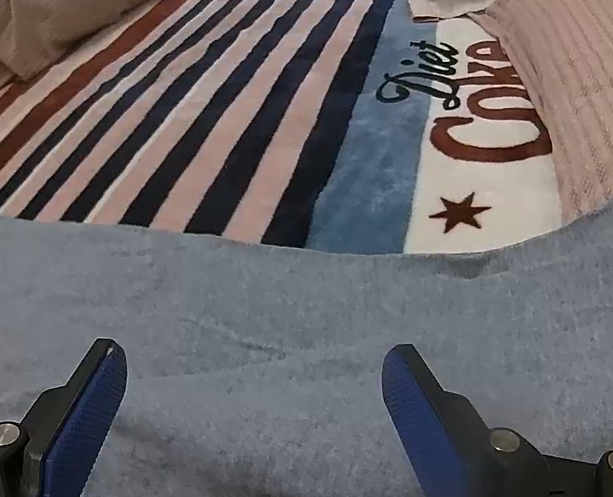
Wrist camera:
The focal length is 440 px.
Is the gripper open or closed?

The gripper is open.

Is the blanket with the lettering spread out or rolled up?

Spread

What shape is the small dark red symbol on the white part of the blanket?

A six-pointed star

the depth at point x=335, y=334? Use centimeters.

Approx. 23.7 centimeters.

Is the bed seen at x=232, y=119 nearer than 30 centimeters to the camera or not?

No.

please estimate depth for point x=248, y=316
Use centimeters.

Approx. 25.3 centimeters.

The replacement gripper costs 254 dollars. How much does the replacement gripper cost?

254 dollars

